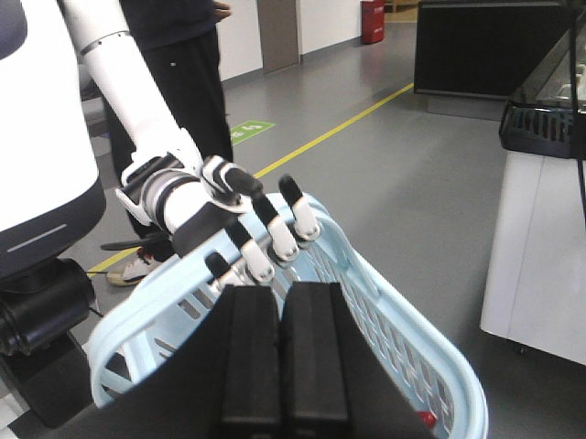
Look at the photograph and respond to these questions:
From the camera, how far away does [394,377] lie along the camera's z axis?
505 millimetres

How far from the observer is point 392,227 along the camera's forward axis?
210.3cm

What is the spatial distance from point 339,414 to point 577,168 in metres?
0.85

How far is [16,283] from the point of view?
664 mm

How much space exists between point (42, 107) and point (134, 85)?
0.514ft

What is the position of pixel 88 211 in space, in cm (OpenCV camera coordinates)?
(-26.8, 1.7, 62.9)

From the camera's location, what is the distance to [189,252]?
340 mm

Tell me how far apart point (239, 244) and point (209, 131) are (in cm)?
114.1

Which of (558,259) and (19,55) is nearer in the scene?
(19,55)

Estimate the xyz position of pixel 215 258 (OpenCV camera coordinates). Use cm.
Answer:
(-4.1, 3.7, 27.9)

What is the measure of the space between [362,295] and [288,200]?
0.17m

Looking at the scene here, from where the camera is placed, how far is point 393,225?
2.11 metres

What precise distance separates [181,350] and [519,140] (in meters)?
0.83

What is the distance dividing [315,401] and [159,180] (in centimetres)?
37.8

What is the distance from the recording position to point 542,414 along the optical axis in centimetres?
120.1

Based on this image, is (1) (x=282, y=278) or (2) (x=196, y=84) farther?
(2) (x=196, y=84)

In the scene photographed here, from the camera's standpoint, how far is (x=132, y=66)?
2.223 ft

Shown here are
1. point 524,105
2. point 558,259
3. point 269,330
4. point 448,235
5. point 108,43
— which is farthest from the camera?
point 448,235

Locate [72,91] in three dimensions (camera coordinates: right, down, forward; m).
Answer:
(-0.276, -0.144, 0.601)

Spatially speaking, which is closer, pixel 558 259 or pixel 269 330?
pixel 269 330

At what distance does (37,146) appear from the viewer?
0.56 meters

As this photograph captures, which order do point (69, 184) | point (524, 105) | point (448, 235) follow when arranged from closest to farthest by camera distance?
point (69, 184) → point (524, 105) → point (448, 235)

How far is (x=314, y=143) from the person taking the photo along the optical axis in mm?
3169
